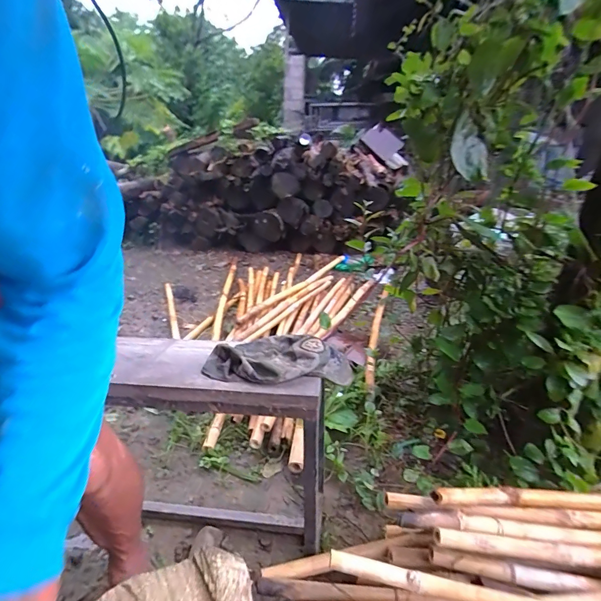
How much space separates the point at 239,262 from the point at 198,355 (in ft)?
6.16

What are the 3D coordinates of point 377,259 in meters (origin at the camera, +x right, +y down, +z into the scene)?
(0.493, -0.258, 2.292)

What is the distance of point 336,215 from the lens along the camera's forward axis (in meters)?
2.45

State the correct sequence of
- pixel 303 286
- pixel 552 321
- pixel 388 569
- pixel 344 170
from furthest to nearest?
pixel 344 170, pixel 303 286, pixel 552 321, pixel 388 569

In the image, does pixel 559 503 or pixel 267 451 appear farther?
pixel 267 451

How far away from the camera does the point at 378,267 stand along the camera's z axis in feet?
7.55

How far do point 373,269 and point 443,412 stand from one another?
1305mm

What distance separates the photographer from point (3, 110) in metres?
0.16

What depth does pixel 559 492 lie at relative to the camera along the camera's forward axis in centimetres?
70.8

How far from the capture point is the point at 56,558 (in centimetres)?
22.9

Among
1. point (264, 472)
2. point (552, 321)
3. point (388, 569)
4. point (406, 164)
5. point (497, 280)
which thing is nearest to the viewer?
point (388, 569)

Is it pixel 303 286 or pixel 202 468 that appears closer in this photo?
pixel 202 468

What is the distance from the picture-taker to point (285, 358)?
682 millimetres

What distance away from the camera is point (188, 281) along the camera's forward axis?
2.27m

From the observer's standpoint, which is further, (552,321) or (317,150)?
(317,150)

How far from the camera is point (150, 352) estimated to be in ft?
2.48

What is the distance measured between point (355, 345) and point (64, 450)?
1282mm

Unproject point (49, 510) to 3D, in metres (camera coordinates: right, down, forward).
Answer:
(-0.156, 0.130, 0.223)

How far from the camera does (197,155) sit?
2591 millimetres

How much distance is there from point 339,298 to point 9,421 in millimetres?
1767

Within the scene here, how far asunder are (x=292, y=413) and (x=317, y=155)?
7.036 feet

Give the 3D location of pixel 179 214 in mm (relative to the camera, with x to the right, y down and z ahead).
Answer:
(-882, -628, 2630)

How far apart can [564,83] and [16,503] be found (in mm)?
1000
